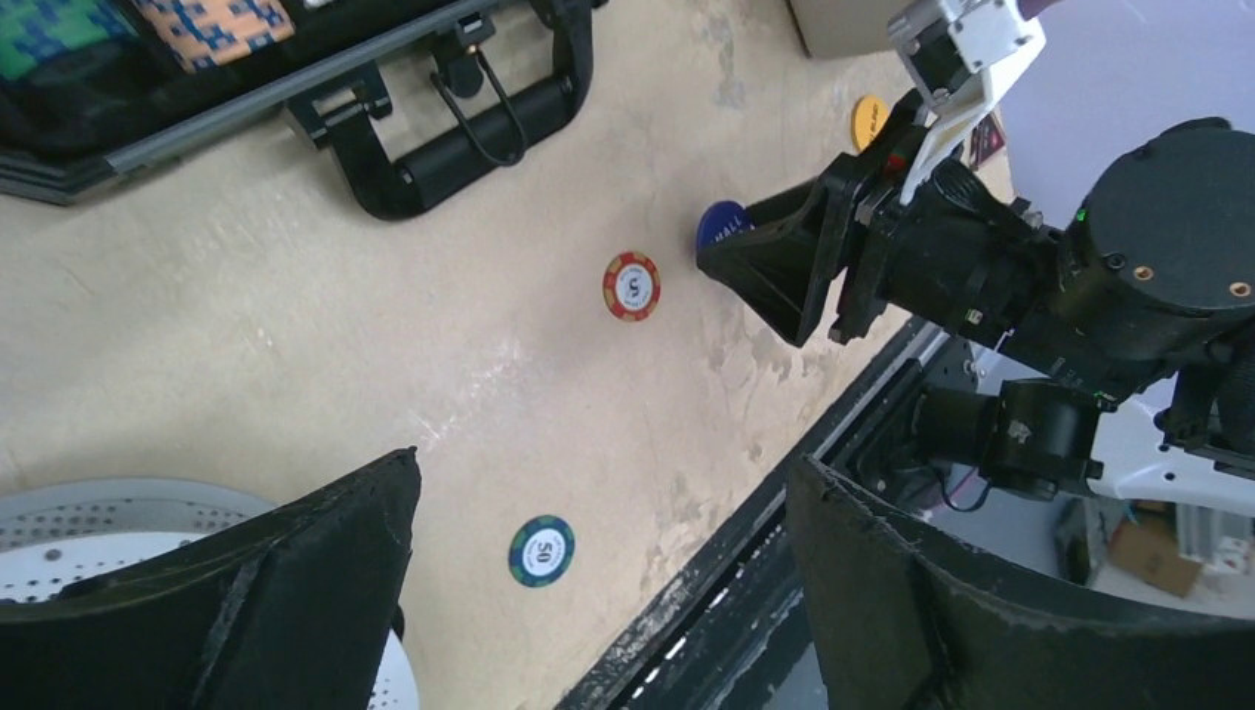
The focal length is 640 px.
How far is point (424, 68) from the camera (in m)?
0.27
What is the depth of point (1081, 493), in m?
0.45
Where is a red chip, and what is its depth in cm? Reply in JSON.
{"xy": [629, 284], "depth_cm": 36.7}
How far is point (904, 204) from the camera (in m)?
0.26
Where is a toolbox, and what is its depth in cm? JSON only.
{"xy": [136, 77], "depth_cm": 20.0}
